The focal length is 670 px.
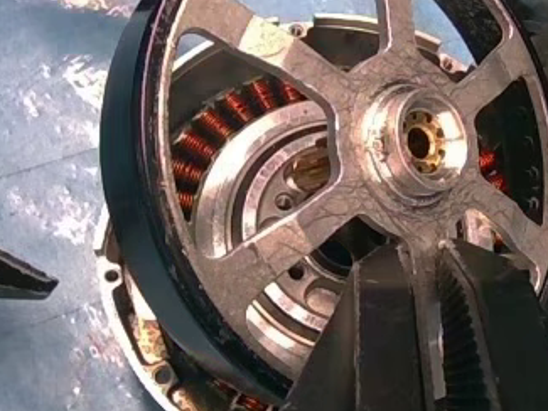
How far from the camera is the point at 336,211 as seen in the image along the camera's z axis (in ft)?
0.32

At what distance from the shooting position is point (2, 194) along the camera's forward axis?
16.4cm

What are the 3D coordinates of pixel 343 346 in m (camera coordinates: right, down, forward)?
(0.008, 0.016, 0.075)

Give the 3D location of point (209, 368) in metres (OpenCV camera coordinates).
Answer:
(-0.009, 0.023, 0.097)

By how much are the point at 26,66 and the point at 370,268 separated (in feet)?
0.40

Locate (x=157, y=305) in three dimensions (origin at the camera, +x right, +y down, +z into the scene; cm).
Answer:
(-1.6, 1.4, 9.4)

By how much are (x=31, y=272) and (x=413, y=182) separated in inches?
2.91

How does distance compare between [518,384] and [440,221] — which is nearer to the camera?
[518,384]

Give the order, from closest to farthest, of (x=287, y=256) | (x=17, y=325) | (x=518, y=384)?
(x=518, y=384) → (x=287, y=256) → (x=17, y=325)

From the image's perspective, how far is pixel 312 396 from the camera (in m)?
0.07

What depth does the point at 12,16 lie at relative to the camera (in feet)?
0.58

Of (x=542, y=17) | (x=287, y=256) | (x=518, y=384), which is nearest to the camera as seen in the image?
(x=518, y=384)

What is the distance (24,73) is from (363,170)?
0.362ft

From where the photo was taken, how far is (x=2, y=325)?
15.3 centimetres

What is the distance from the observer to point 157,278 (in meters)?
0.09

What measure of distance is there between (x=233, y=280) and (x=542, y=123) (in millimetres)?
69

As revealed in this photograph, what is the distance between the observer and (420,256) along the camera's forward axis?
3.94 inches

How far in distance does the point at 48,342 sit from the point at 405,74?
99mm

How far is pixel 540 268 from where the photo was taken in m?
0.11

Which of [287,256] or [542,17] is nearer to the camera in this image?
[287,256]

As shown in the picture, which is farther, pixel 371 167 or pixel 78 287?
pixel 78 287

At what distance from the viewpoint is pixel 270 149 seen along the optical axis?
12.3cm

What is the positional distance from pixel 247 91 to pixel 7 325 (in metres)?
0.08
